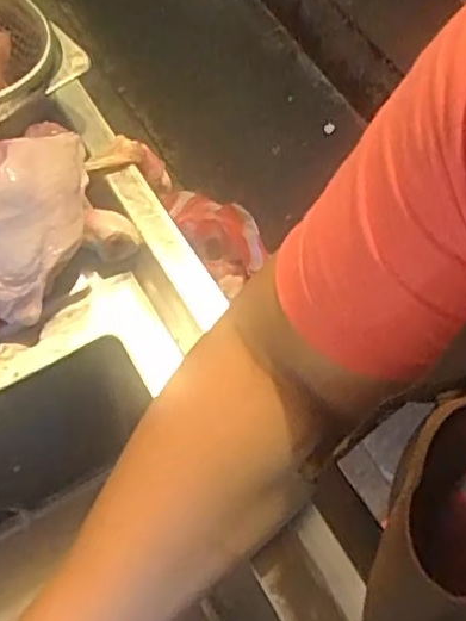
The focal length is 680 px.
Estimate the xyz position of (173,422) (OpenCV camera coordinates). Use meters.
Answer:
(-0.029, 0.054, 0.331)

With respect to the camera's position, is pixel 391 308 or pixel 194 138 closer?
pixel 391 308

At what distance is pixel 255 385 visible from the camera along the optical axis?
0.327 metres

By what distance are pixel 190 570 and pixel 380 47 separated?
161.5cm

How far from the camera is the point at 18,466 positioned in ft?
1.629

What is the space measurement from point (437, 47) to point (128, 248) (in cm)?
26.1

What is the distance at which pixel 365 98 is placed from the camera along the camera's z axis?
5.550 ft

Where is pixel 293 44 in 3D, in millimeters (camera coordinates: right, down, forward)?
(170, -744, 1859)

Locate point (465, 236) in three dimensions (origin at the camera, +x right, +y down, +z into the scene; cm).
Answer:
(7.7, -2.5, 22.4)

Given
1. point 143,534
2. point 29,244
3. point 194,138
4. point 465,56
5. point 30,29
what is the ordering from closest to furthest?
1. point 465,56
2. point 143,534
3. point 29,244
4. point 30,29
5. point 194,138

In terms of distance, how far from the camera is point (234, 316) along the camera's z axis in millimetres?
349

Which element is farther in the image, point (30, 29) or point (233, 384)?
point (30, 29)

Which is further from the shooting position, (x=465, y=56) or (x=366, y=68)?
(x=366, y=68)

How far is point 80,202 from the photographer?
42.2 cm

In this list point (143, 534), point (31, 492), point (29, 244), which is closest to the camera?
point (143, 534)

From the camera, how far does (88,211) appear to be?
44.0 cm

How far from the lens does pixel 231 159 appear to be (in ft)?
5.435

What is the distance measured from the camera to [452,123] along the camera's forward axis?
8.33 inches

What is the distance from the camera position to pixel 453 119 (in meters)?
0.211

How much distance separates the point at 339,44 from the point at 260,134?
11.43 inches

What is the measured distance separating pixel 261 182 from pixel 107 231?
1261 mm

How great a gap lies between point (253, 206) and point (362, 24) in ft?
1.761
